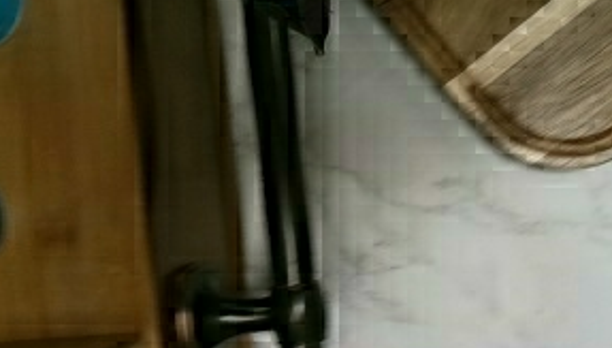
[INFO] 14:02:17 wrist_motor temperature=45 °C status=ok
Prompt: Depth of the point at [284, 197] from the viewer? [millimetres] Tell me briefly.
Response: It's about 307 millimeters away.

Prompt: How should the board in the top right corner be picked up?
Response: Grip it firmly by its edge

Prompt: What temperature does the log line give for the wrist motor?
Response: 45 °C

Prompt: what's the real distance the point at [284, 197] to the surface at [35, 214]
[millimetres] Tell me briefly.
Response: About 105 millimeters, straight-line.

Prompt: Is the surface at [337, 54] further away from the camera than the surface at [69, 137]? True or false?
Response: true

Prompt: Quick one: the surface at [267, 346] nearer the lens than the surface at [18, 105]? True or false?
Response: false

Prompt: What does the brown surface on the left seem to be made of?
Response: Wood

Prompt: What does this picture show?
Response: A blurry close view of a white marbled surface with part of a rounded wooden board at the top right, a dark bar-like object in the middle and a brown wooden surface on the left.

